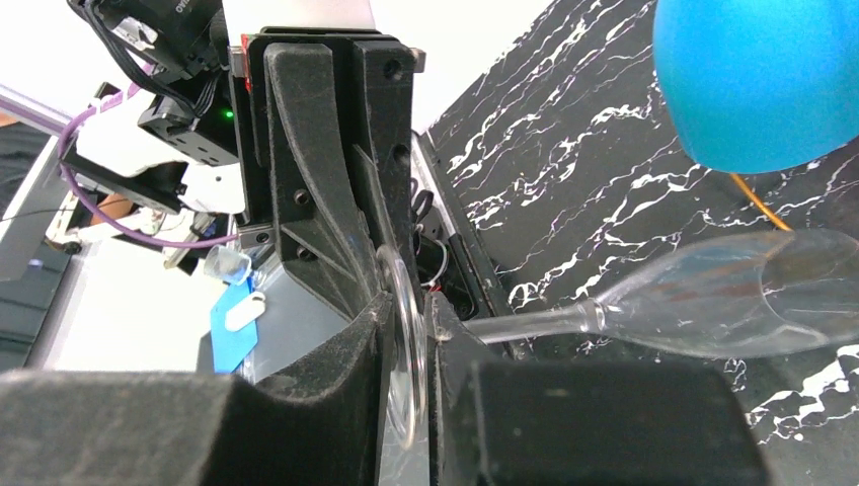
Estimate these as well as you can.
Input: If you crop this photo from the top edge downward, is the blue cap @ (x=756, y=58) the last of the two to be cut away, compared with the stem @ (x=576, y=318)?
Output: no
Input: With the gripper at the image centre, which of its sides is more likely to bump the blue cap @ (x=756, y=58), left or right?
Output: right
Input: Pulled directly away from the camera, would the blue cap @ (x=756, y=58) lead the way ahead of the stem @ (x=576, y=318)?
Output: no
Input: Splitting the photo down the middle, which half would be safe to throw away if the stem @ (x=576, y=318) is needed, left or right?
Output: left
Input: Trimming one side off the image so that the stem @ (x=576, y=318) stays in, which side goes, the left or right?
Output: left
